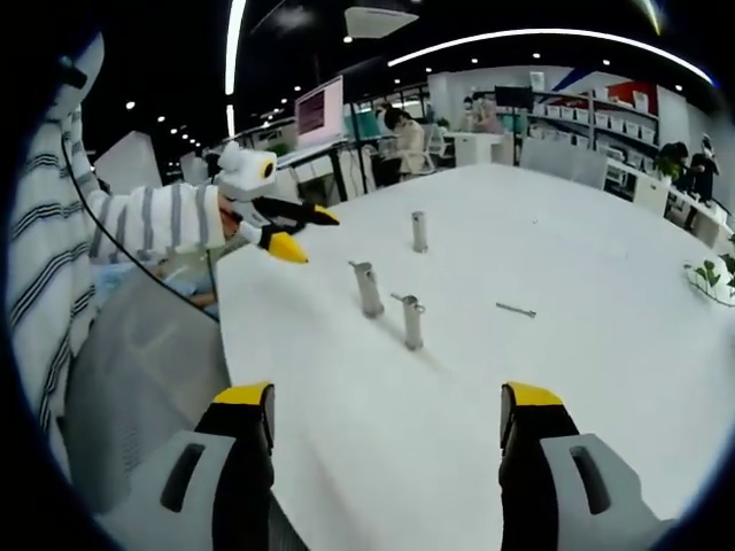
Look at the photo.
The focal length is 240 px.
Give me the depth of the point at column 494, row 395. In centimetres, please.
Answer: 17.6 centimetres
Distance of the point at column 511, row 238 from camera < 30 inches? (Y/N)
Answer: Y
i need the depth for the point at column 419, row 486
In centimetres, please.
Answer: 12.6 centimetres
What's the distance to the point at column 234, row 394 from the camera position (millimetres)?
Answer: 117 millimetres
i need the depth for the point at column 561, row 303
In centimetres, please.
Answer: 24.1 centimetres
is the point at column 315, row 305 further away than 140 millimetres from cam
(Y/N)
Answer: Y
